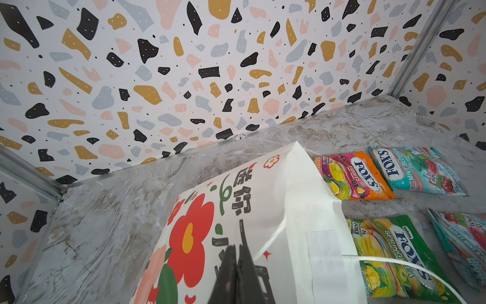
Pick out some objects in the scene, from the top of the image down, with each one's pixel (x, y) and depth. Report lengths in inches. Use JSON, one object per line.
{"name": "teal candy packet", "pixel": [424, 169], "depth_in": 14.9}
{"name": "orange candy packet", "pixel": [354, 176], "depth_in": 15.7}
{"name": "green candy packet", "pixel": [397, 237], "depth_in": 12.7}

